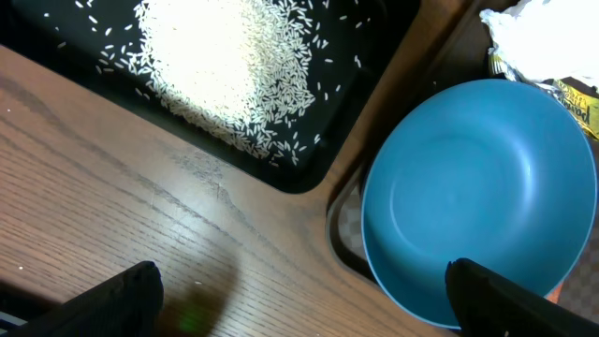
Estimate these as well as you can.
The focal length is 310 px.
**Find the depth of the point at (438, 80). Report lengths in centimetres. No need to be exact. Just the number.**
26

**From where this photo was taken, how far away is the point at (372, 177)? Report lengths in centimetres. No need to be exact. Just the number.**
25

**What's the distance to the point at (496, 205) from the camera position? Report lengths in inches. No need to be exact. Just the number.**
11

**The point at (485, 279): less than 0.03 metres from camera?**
No

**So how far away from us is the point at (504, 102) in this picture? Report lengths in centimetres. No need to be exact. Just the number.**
25

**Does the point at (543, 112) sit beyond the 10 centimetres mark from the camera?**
Yes

